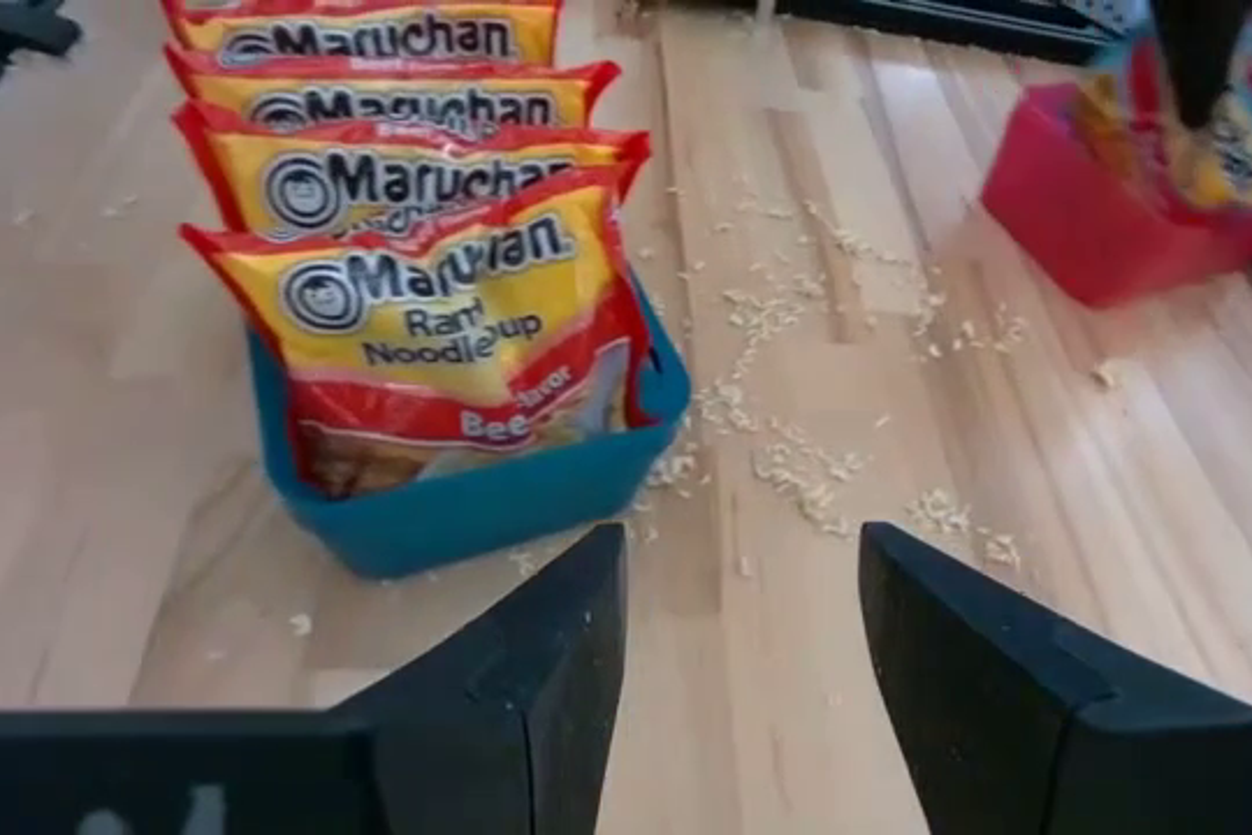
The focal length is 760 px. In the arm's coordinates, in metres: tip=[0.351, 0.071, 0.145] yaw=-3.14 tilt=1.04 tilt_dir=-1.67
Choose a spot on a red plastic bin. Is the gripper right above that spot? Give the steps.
Red plastic bin: pixel (1116, 253)
Spot straight below the gripper: (620, 792)
Gap right in the image: about 0.246 m
Gap up in the image: about 0.265 m
Image right, in the arm's axes = (cos(yaw), sin(yaw)) = (cos(-3.14), sin(-3.14)) = (-1.000, -0.002)
Image up, in the arm's axes = (-sin(yaw), cos(yaw)) = (0.002, -1.000)
Move = gap right * image right + gap up * image up = 0.246 * (-1.000, -0.002) + 0.265 * (0.002, -1.000) = (-0.245, -0.265) m
Goal = tip + move = (0.351, 0.071) + (-0.245, -0.265) = (0.106, -0.194) m
Distance to move = sqrt((-0.245)^2 + (-0.265)^2) = 0.361 m
Lined up (within 0.02 m)? 0.361 >= 0.02, so no
